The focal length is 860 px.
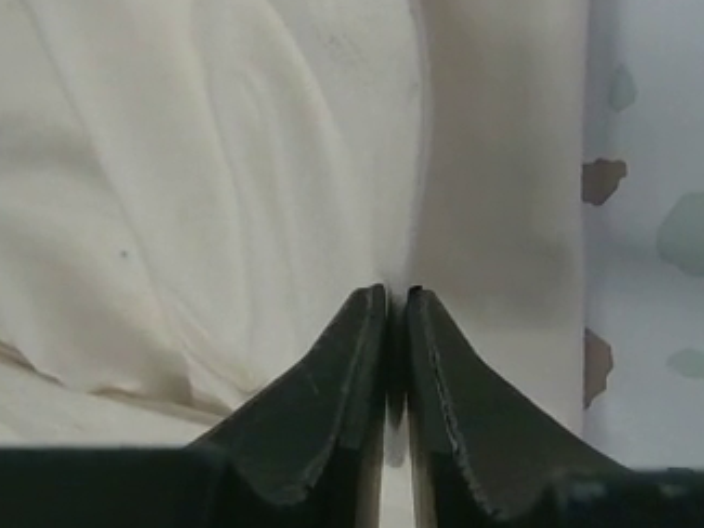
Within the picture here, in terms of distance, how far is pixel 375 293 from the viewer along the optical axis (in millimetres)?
139

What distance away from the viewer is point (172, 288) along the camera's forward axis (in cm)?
19.8

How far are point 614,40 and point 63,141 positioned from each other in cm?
12.9

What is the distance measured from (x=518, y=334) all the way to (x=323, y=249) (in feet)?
0.146

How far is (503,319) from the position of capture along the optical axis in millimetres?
179

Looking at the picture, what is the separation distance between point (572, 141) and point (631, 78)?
0.015 m

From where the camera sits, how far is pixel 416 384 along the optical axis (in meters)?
0.098

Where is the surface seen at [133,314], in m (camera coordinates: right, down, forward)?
(-0.054, 0.012, 0.217)

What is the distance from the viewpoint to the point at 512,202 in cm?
16.6

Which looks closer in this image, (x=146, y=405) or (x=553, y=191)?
(x=553, y=191)

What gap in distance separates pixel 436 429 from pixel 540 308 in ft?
0.301

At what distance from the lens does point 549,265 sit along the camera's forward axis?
0.168 m

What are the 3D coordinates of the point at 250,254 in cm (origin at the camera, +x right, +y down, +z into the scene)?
(-2.2, -0.2, 18.9)

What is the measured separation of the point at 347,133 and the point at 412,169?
15 millimetres

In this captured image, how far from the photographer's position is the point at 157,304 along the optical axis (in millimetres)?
212

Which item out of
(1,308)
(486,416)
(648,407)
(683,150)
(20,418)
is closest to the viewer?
(486,416)

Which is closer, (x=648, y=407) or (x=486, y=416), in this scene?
(x=486, y=416)

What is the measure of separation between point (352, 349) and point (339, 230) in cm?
6.2

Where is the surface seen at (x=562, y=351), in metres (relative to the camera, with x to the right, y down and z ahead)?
(0.044, 0.018, 0.176)

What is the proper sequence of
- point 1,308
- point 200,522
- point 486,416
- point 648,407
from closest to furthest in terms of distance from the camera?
point 200,522, point 486,416, point 648,407, point 1,308

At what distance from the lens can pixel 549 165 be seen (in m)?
0.160

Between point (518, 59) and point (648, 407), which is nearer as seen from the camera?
point (518, 59)

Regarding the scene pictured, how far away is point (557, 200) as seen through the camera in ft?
0.532
